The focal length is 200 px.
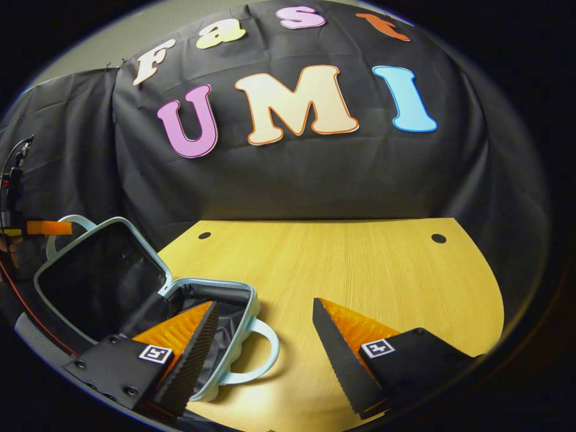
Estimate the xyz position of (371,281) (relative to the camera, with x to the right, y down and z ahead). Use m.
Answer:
(0.205, 0.175, 0.408)

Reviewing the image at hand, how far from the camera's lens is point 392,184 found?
59.2 cm

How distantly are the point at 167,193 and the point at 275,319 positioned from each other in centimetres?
72.9

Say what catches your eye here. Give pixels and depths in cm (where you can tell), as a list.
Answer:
- suitcase handle (262, 360): 24.9 cm
- lid (100, 276)
- bench (358, 270): 45.2 cm

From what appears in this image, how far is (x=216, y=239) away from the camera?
672 millimetres

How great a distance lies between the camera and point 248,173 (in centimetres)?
65.6

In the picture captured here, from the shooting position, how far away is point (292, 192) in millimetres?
665

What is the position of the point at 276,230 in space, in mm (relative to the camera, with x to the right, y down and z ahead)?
(-41, 60, 682)

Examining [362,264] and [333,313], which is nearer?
[333,313]

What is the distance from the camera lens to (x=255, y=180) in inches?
26.18

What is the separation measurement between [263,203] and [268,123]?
1.062ft

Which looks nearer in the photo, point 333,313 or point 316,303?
point 333,313

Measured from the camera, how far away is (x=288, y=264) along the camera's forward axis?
1.661ft

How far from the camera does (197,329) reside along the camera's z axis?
9.2 centimetres

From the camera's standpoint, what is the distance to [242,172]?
656 mm

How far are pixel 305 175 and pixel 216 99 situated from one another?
452 millimetres

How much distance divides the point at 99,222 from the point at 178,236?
0.42 meters

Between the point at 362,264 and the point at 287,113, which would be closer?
the point at 362,264
